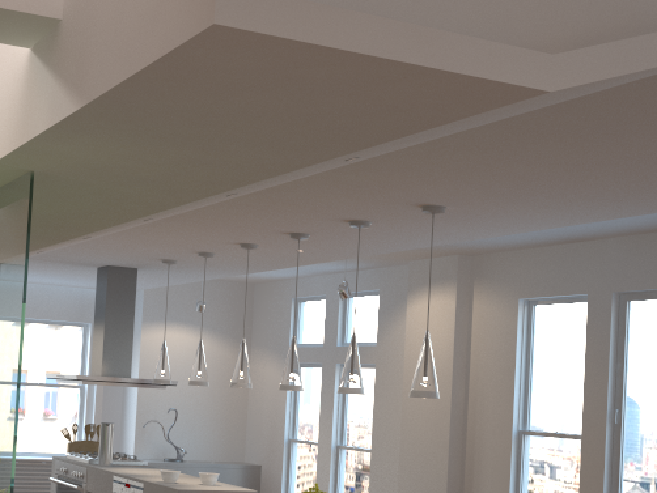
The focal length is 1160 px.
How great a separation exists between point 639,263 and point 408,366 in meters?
2.55

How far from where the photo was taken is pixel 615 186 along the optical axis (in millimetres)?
5353

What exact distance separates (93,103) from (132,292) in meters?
6.93

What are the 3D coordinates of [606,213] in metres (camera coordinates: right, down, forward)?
(1.41, -0.16, 6.09)

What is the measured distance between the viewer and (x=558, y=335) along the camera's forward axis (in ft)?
28.5

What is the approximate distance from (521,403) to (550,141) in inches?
183

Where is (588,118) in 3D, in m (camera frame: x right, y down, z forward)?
(0.89, -0.44, 4.15)

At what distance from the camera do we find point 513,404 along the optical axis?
29.0ft

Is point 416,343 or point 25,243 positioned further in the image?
point 416,343

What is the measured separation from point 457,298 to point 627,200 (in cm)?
380

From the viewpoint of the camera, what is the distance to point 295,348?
7254 millimetres

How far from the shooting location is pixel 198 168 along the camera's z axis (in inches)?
156

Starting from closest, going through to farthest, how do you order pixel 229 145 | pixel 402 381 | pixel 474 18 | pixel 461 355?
pixel 474 18, pixel 229 145, pixel 461 355, pixel 402 381

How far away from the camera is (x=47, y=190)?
14.9 ft

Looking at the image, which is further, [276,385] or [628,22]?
[276,385]

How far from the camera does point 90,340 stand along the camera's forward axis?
40.8 feet

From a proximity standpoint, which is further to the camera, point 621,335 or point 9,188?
point 621,335

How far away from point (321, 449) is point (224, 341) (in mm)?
2002

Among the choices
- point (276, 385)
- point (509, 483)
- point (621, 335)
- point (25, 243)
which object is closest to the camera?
point (25, 243)

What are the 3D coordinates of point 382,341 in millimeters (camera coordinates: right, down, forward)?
(486, 863, 10500)

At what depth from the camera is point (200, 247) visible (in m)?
8.30

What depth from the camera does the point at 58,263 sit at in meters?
9.88

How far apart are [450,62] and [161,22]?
0.66 metres
